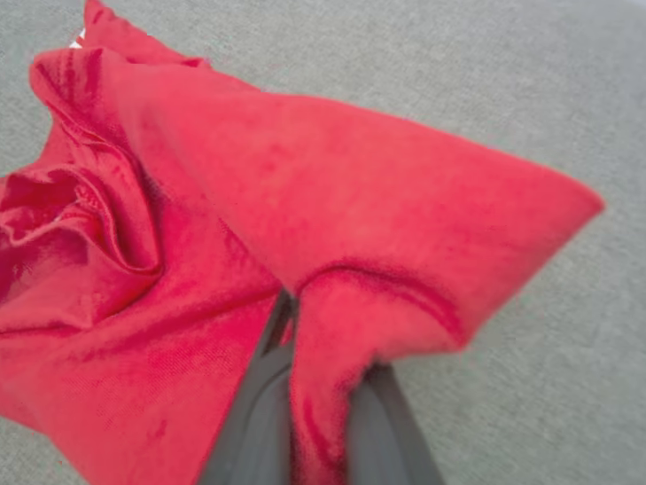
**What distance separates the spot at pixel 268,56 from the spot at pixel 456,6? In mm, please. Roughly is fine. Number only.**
120

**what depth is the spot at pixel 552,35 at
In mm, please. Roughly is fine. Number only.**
255

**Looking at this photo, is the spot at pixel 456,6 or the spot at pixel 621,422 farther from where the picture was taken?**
spot at pixel 456,6

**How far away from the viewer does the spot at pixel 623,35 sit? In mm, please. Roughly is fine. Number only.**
261

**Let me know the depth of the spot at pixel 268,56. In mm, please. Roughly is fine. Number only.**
238

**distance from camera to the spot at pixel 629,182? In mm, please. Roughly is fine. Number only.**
206

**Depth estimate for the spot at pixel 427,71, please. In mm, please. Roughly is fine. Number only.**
234

